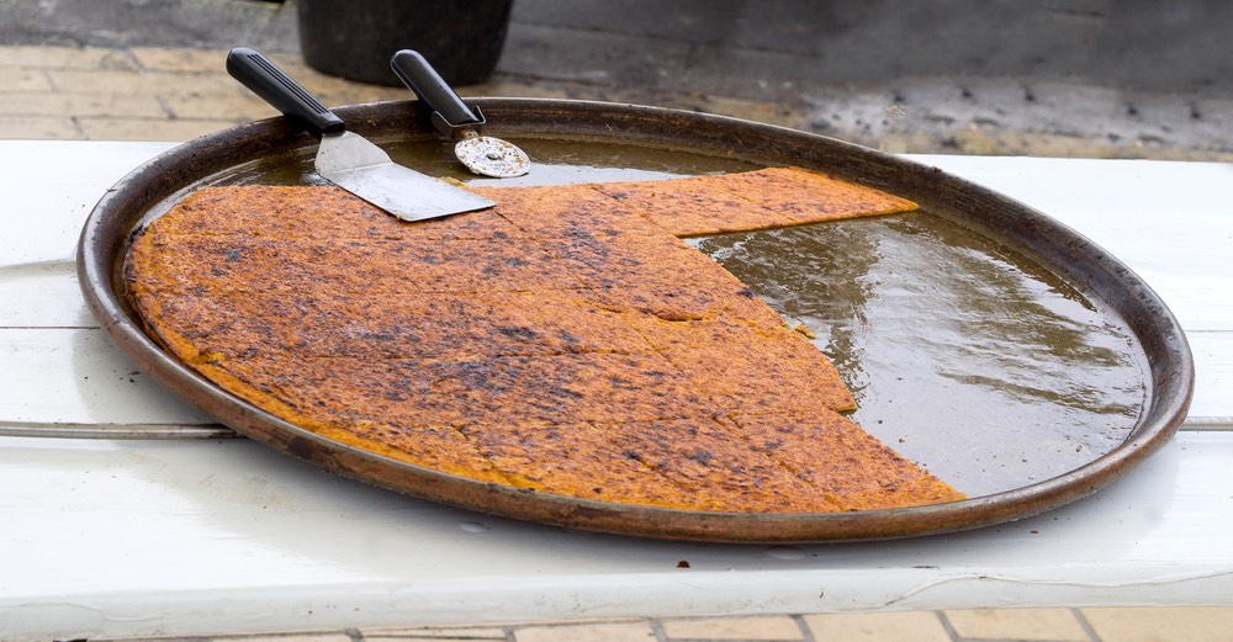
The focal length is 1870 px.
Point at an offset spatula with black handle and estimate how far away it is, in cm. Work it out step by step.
Location: (350, 148)
Opposite edges: (227, 57), (446, 215)
Apparent size = sqrt((446 - 227)^2 + (215 - 57)^2) = 270 px
Actual size: about 21.1 cm
Distance = focal length * actual size / apparent size = 1870 * 21.1 / 270 = 146.1 cm
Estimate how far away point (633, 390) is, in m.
1.19
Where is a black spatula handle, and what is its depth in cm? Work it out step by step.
Location: (281, 90)
Opposite edges: (228, 53), (342, 132)
Apparent size = sqrt((342 - 228)^2 + (132 - 53)^2) = 139 px
Actual size: about 10.9 cm
Distance = focal length * actual size / apparent size = 1870 * 10.9 / 139 = 146.6 cm
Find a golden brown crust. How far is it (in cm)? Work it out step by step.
Location: (527, 335)
Opposite edges: (126, 268), (958, 495)
Apparent size = sqrt((958 - 126)^2 + (495 - 268)^2) = 862 px
Actual size: about 56.4 cm
Distance = focal length * actual size / apparent size = 1870 * 56.4 / 862 = 122.4 cm
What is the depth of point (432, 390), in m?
1.16
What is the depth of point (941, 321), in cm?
132.4
